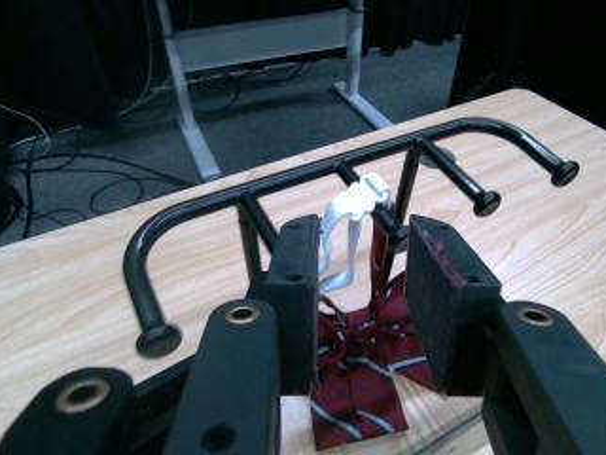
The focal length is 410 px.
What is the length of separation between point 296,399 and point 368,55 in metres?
2.30

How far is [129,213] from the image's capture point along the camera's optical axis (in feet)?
1.44

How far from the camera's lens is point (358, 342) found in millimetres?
275

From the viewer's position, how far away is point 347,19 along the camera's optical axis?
1672 millimetres

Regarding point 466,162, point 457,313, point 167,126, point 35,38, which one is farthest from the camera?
point 167,126

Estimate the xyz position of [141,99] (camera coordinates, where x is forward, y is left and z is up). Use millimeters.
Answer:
(1877, 723, 573)

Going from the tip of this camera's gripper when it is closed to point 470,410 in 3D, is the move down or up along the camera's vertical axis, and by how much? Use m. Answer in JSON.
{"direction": "down", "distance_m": 0.119}

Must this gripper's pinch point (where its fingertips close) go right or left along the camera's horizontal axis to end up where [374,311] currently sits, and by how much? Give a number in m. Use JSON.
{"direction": "right", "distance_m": 0.030}

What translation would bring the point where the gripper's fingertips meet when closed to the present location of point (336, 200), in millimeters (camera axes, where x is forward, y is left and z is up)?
(54, 2, 19)

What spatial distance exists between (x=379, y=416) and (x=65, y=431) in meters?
0.26

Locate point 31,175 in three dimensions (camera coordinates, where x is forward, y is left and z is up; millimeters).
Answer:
(1547, 991, 190)

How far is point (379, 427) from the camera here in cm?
26.3

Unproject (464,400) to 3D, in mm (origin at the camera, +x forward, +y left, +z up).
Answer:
(283, -114, -122)

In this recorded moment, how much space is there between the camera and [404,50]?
7.680 ft

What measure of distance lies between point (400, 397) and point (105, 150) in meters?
1.66

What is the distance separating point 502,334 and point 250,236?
0.14m

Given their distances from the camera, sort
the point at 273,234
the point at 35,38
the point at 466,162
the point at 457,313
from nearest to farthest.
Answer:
the point at 457,313, the point at 273,234, the point at 466,162, the point at 35,38

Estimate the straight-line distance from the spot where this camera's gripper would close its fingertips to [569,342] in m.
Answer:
0.06

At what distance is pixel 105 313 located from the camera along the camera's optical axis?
1.158 ft

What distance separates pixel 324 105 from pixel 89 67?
948 millimetres

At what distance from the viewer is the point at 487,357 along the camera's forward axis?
73 mm

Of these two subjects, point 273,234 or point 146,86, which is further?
point 146,86

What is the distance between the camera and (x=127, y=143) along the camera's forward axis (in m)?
1.70

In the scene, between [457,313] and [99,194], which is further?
[99,194]

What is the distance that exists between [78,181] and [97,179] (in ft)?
0.21

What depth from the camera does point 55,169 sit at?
1573 mm

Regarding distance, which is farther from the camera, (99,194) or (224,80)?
(224,80)
